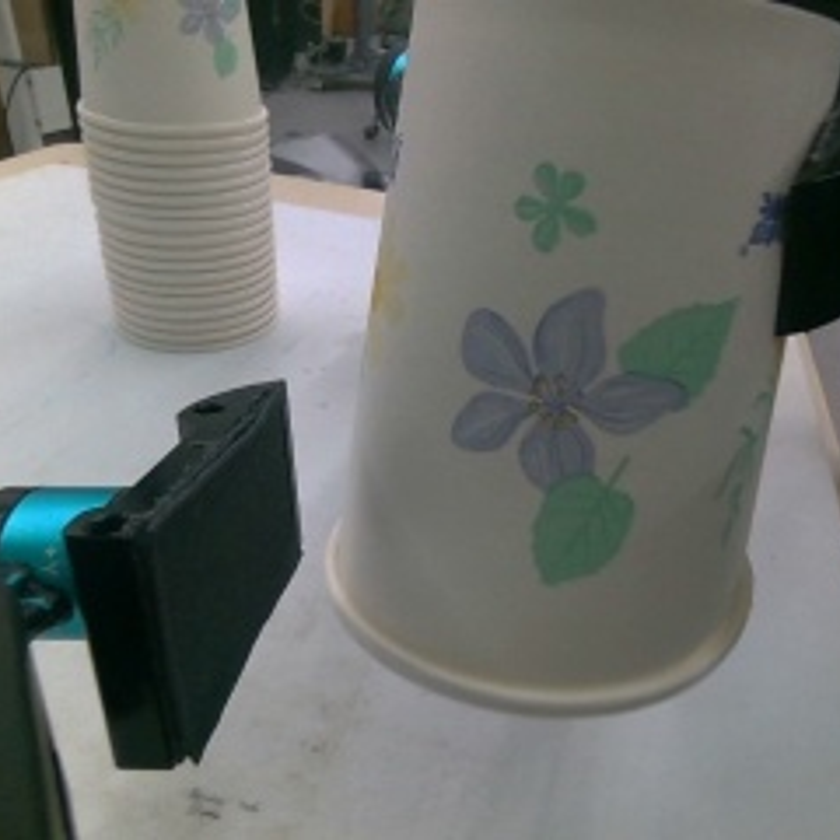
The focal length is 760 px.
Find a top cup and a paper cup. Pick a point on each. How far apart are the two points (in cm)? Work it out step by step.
Top cup: at (169, 75), depth ≈ 27.6 cm
Paper cup: at (540, 565), depth ≈ 10.0 cm
Offset across the image ≈ 19.3 cm
Depth offset = 27.6 − 10.0 = 17.6 cm
Distance = √(offset across the image² + depth offset²) = √(19.3² + 17.6²) = 26.1 cm
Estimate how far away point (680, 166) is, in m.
0.084
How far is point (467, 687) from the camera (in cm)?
10.5
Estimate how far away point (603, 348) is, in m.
0.091
